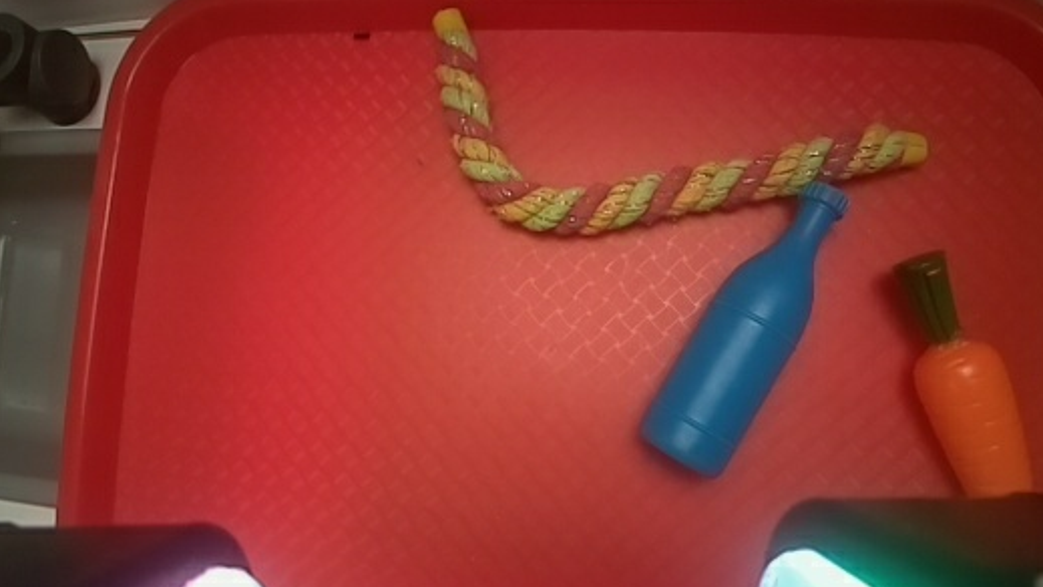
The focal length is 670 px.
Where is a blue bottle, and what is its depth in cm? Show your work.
Position in the image: (740, 344)
Endpoints: (674, 459), (833, 189)
Size in pixels = sqrt((833 - 674)^2 + (459 - 189)^2) = 313 px
Real size ≈ 10.9 cm
Depth = focal length * real size / size in pixels = 670 * 10.9 / 313 = 23.3 cm
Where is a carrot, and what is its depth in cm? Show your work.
Position in the image: (967, 401)
Endpoints: (915, 391), (1003, 364)
Size in pixels = sqrt((1003 - 915)^2 + (391 - 364)^2) = 92 px
Real size ≈ 2.9 cm
Depth = focal length * real size / size in pixels = 670 * 2.9 / 92 = 21.1 cm
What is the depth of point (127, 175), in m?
0.279
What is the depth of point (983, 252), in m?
0.235
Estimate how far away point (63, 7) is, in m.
0.301
